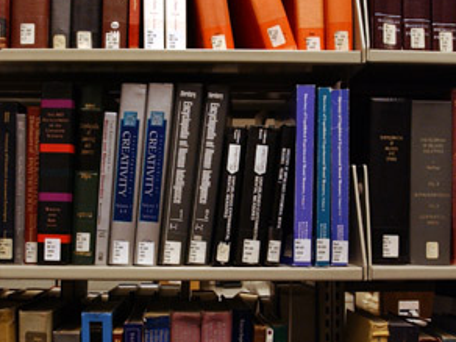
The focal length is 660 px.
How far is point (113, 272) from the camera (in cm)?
102.8
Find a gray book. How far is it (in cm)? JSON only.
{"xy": [181, 174], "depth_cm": 105.5}
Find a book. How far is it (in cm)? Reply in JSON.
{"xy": [153, 172], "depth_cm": 105.4}
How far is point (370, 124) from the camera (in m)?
1.063
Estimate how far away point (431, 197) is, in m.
1.067
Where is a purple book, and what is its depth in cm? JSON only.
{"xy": [303, 174], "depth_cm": 104.6}
